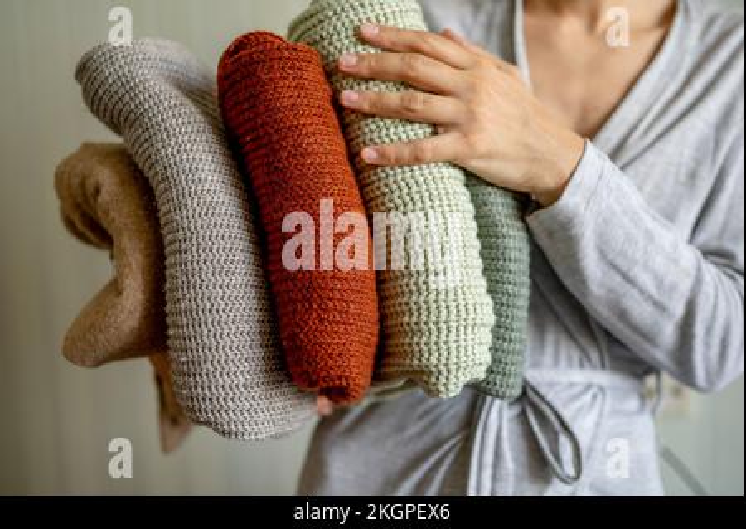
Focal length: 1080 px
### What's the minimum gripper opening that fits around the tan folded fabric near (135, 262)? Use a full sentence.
The span of the tan folded fabric near (135, 262) from edge to edge is 8.5 centimeters.

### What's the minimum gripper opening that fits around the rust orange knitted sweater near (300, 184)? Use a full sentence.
The span of the rust orange knitted sweater near (300, 184) from edge to edge is 7.5 centimeters.

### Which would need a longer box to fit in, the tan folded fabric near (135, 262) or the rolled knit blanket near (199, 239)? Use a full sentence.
Comparing the real dimensions of the tan folded fabric near (135, 262) and the rolled knit blanket near (199, 239), the bigger is the rolled knit blanket.

